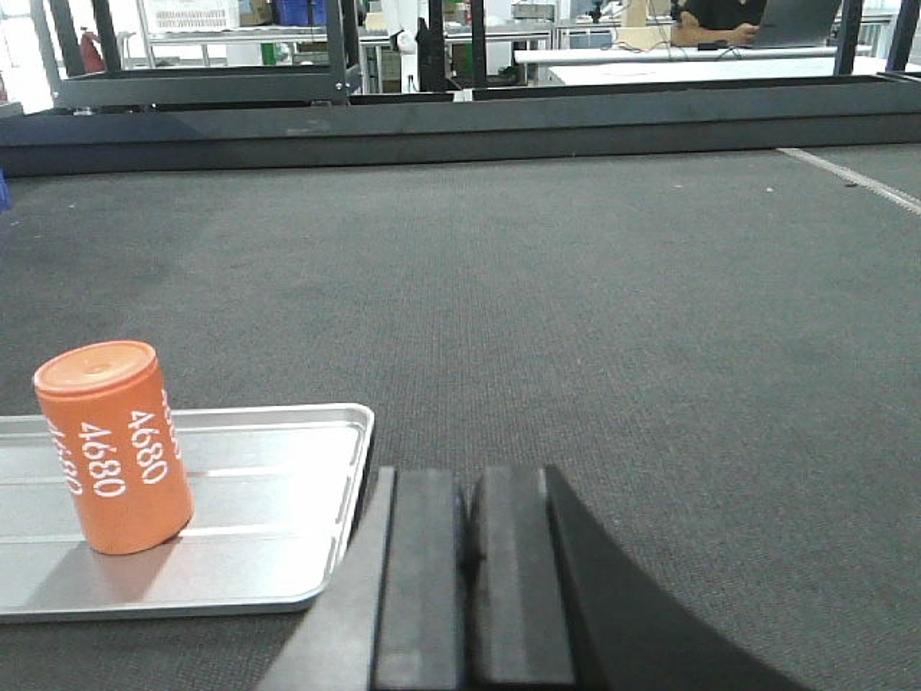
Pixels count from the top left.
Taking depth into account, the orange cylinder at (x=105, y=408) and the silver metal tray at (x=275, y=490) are 3.7 inches apart.
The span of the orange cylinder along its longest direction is 3.5 inches.
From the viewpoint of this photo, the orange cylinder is 11.1 inches away.
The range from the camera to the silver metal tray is 13.6 inches.
